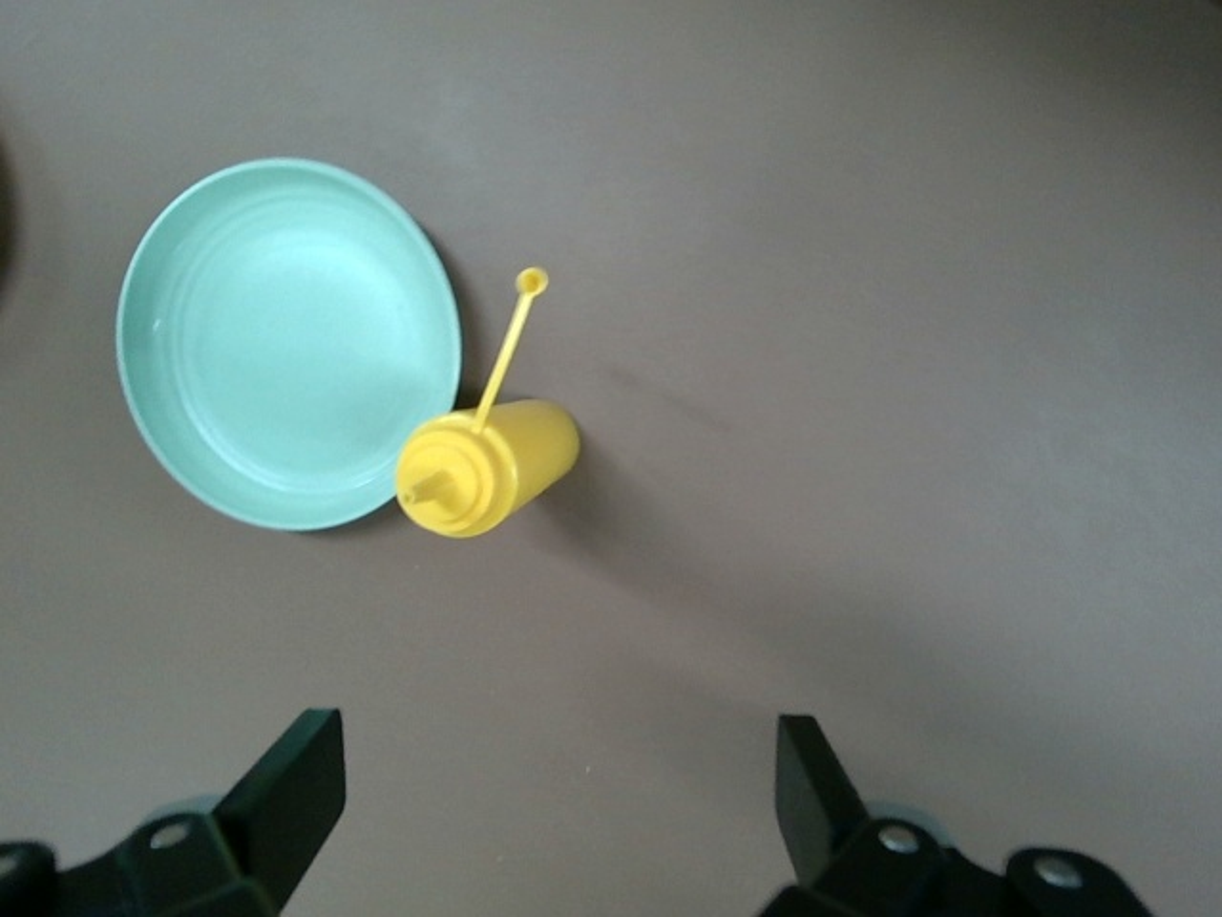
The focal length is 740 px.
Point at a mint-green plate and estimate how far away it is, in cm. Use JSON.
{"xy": [287, 333], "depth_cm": 41.9}
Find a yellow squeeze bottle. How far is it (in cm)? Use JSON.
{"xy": [472, 467], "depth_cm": 26.4}
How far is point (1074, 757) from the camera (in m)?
0.401
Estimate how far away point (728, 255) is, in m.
0.391
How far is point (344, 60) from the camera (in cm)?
40.3
